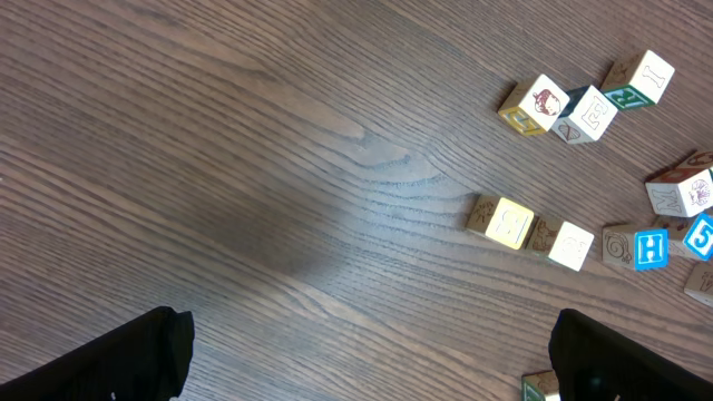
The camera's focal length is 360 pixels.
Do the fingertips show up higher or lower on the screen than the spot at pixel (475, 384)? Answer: higher
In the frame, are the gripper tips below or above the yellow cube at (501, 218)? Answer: below
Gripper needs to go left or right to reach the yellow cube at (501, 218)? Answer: right
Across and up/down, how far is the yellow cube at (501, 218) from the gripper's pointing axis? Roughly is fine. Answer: right by 10 cm, then down by 5 cm
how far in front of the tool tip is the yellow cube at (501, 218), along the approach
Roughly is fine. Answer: ~16 cm
